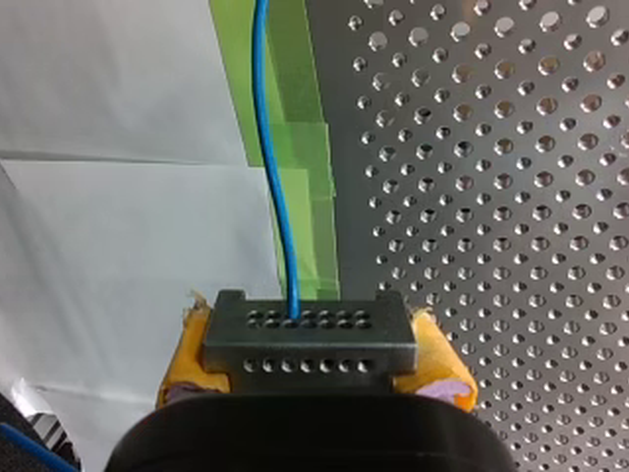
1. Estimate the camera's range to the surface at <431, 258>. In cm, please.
Looks like 36.1 centimetres.
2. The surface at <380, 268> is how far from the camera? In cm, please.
Around 37.3 centimetres.
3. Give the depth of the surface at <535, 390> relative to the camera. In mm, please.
Its depth is about 397 millimetres.
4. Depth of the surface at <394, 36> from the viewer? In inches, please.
Around 11.8 inches.
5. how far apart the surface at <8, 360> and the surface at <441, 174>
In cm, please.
Roughly 44.8 centimetres.
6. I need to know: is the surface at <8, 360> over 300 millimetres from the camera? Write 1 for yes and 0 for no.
1
